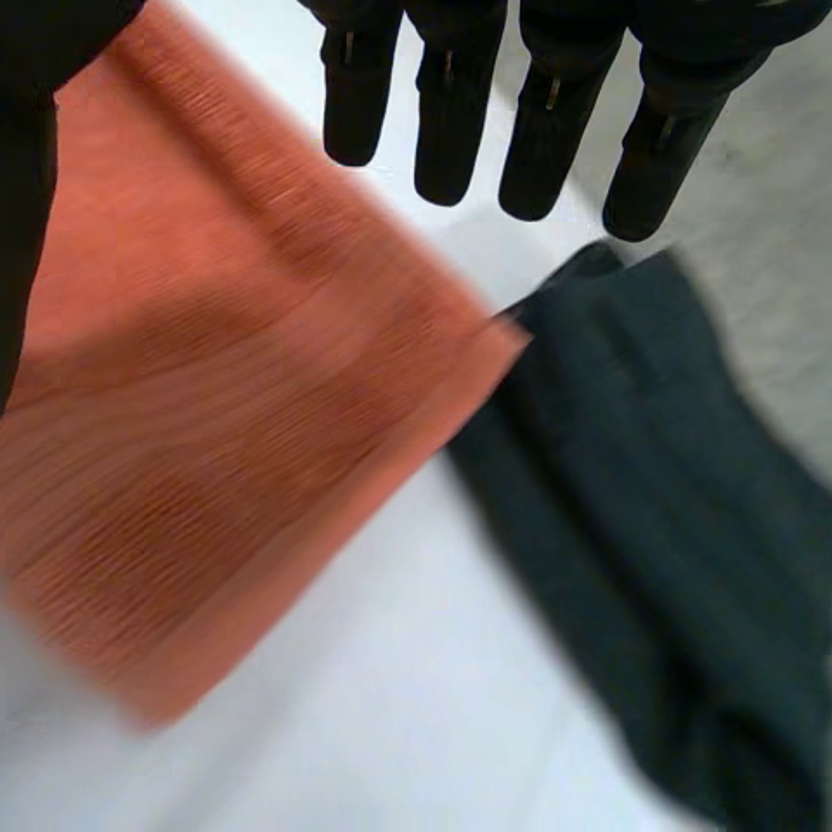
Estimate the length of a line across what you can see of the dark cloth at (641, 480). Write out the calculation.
Physical span: about 19.7 cm
Endpoints: (526, 301), (826, 765)
Span in pixels = sqrt((826 - 526)^2 + (765 - 301)^2) = 553 px
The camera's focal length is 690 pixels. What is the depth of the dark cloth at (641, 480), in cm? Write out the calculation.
Depth = focal length * physical span / span in pixels = 690 * 19.7 / 553 = 24.6 cm
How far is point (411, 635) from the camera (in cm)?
23.3
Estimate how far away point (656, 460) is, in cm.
26.3
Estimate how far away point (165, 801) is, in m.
0.162
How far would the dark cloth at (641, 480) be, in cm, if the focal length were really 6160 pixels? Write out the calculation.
Depth = focal length * physical span / span in pixels = 6160 * 19.7 / 553 = 219.4 cm
